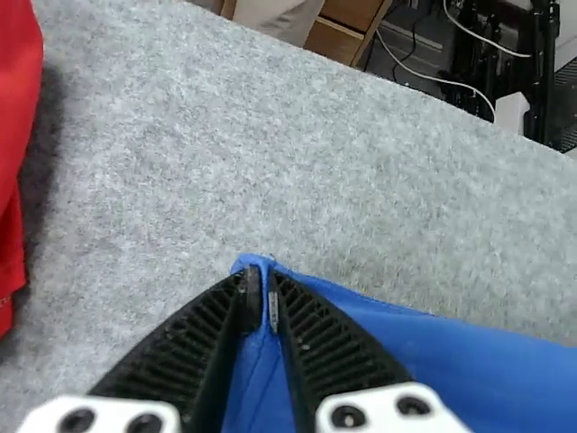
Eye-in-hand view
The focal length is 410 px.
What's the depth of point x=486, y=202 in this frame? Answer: I'd say 10.7 inches.
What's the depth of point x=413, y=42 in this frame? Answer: I'd say 43.1 inches.
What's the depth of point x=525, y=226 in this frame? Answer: I'd say 10.6 inches.
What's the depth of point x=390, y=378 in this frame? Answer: I'd say 3.4 inches.
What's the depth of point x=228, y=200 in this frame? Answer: I'd say 9.6 inches.
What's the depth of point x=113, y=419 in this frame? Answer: I'd say 2.7 inches.
